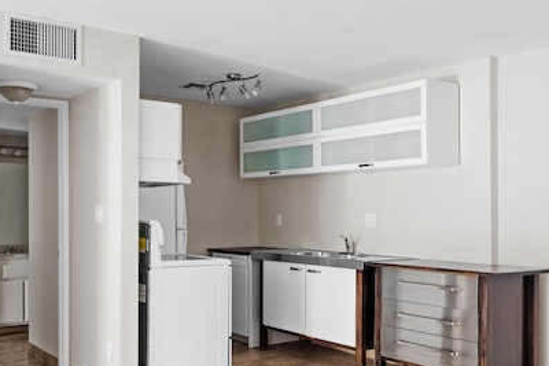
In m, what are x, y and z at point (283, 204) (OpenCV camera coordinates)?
(0.09, 0.22, 6.38)

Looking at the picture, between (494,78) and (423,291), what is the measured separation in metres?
1.62

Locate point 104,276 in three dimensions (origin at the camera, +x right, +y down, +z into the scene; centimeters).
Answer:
(-113, 62, 413)

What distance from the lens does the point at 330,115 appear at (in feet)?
17.5

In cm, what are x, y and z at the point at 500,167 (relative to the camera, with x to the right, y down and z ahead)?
(161, -10, 457)

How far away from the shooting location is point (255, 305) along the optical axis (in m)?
5.72

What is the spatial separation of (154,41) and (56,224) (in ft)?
5.52

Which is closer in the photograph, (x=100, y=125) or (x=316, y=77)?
(x=100, y=125)

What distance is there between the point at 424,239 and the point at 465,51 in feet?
4.76

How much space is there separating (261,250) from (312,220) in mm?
569

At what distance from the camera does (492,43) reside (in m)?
4.24

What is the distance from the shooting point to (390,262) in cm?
452

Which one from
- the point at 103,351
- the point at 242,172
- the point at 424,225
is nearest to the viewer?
the point at 103,351

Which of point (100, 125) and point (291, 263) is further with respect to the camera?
point (291, 263)

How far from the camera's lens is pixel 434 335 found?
4.15m

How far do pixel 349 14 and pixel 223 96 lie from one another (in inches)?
92.3

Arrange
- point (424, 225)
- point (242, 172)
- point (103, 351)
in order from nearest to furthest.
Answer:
point (103, 351), point (424, 225), point (242, 172)

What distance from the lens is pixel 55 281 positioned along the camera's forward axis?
4892 millimetres

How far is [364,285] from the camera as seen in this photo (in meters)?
4.74

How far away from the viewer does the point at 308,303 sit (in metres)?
5.18

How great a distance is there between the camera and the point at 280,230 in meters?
6.40

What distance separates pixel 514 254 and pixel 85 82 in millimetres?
3139

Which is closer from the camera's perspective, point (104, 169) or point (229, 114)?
point (104, 169)
